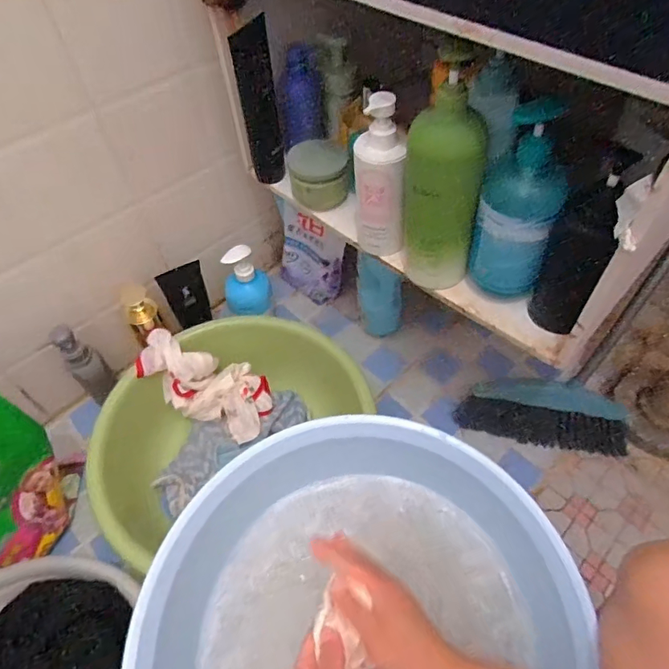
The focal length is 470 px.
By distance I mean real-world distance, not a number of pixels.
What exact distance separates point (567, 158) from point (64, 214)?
70.4 centimetres

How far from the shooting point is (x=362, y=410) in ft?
2.495

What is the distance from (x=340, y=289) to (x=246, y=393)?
31.1 cm

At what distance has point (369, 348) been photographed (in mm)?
1008

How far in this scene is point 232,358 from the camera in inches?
34.11

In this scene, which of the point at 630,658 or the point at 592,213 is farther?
the point at 592,213

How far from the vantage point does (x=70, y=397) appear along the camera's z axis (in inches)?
35.21

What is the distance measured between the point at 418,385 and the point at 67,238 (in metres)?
0.663

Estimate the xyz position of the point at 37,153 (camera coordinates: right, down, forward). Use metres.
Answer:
(-0.413, -0.252, 0.663)

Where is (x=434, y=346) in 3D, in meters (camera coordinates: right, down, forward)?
(0.197, 0.023, 0.926)

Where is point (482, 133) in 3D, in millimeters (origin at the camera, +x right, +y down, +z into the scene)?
(149, -202, 470)

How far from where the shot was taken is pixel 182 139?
2.551 feet

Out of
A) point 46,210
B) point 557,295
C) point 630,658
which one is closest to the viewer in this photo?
point 630,658

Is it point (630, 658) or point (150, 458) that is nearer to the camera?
point (630, 658)

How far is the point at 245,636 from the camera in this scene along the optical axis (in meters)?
0.483

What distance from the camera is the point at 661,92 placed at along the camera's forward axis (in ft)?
0.941

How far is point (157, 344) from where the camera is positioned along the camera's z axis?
2.611ft

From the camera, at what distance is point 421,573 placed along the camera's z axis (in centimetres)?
51.5

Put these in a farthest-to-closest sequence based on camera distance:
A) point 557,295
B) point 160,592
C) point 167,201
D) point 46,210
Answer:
point 167,201, point 46,210, point 557,295, point 160,592

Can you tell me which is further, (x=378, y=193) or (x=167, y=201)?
(x=167, y=201)

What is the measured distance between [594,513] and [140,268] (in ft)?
2.915

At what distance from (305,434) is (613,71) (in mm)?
414

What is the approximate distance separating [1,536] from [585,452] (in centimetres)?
93.0
